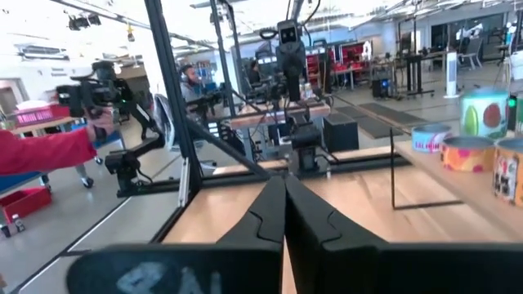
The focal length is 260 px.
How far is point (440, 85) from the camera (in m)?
5.542
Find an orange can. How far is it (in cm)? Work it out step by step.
Position in the image: (507, 172)
Opposite edges: (507, 139), (507, 202)
Size in the image = 202 - 139 = 63 px
Physical size ≈ 7.0 cm
Distance from the camera = focal length * physical size / size in the image = 260 * 7.0 / 63 = 28.9 cm
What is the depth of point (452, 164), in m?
0.367
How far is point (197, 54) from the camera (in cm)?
440.1
